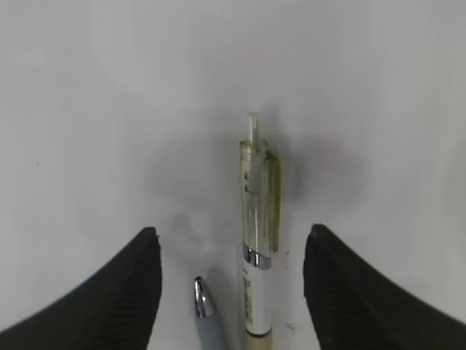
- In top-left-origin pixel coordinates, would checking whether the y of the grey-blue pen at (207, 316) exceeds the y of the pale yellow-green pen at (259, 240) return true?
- yes
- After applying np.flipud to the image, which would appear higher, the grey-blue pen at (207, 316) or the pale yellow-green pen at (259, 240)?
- the grey-blue pen
